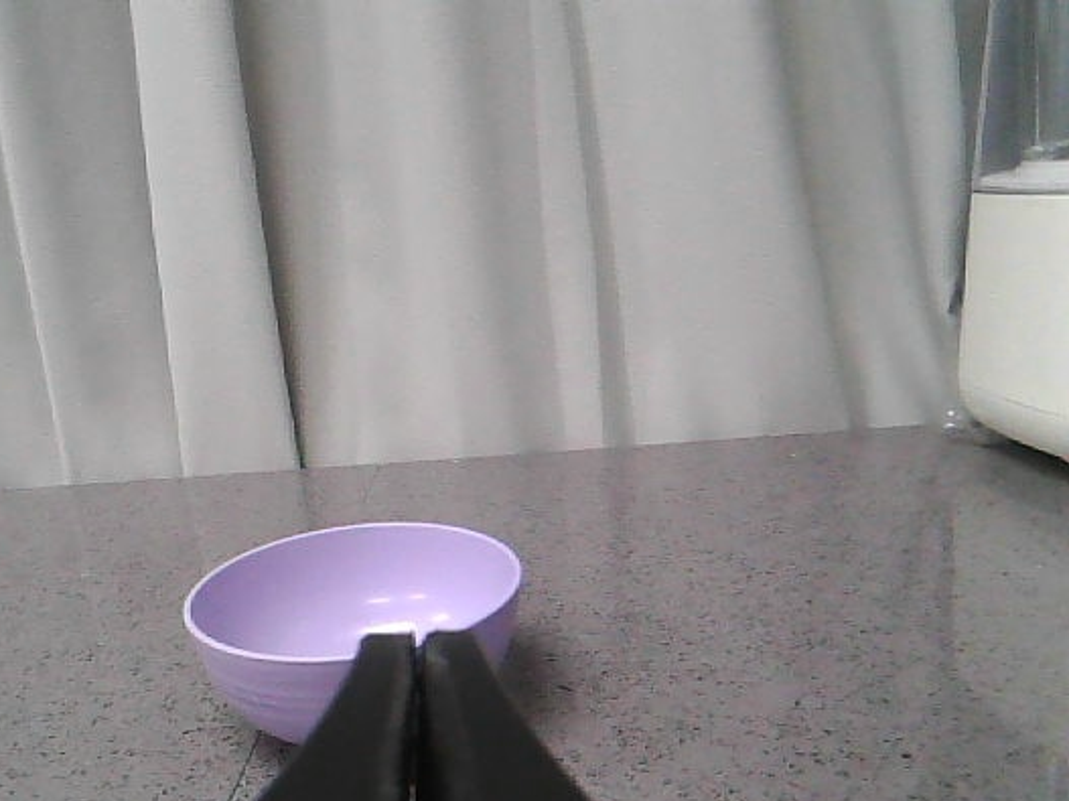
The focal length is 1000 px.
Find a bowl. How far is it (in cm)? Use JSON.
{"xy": [280, 617], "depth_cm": 44.1}
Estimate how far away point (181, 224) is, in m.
0.74
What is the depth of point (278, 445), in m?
0.78
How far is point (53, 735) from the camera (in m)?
0.42
